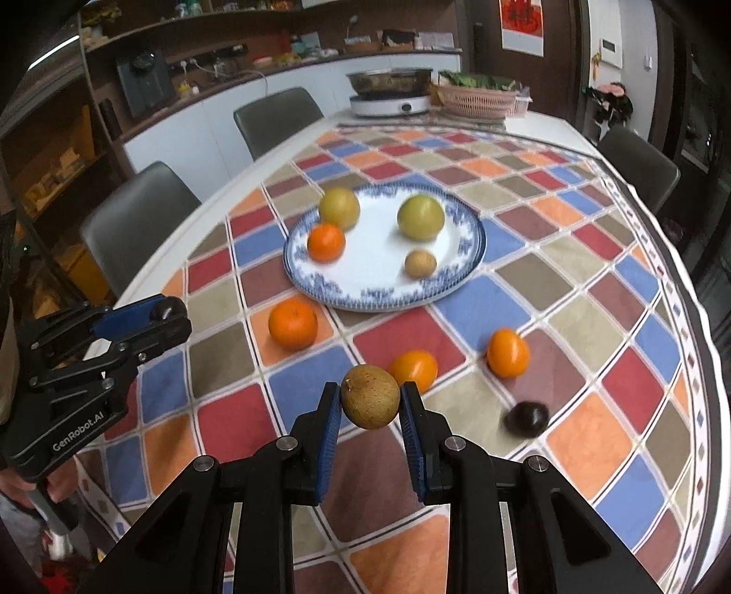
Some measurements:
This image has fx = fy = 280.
Query: Need depth of the point at (190, 222) from the camera. Answer in a sentence.
Result: The point at (190, 222) has a depth from the camera of 42.5 cm.
Query: How much distance separates the camera from the point at (331, 363)? Answer in a sentence.
Result: From where the picture was taken, the point at (331, 363) is about 21.9 cm away.
Query: Tell me which of the point at (155, 307) and the point at (271, 296) is more distant from the lens. Answer in a sentence.
Result: Checking the point at (155, 307) against the point at (271, 296), the farther from the camera turns out to be the point at (271, 296).
